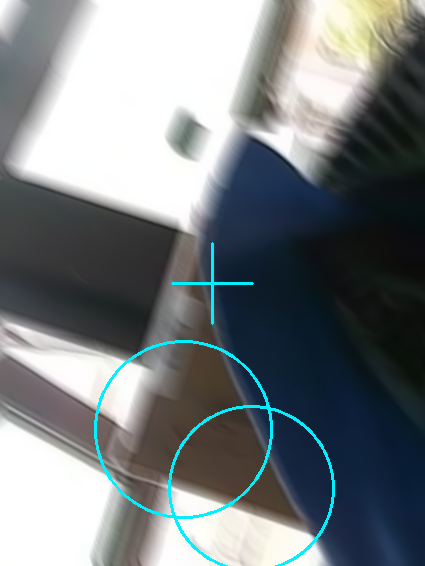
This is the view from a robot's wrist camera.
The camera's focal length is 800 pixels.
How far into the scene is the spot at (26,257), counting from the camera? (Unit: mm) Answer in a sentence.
The picture puts the spot at (26,257) at a depth of 700 millimetres.
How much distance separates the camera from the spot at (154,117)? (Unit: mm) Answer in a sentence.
Measured from the camera, the spot at (154,117) is 1143 millimetres away.
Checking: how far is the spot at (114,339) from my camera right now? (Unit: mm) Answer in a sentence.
The range from the camera to the spot at (114,339) is 687 millimetres.
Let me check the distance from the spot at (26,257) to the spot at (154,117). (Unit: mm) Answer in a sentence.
Taking depth into account, the spot at (26,257) and the spot at (154,117) are 500 millimetres apart.
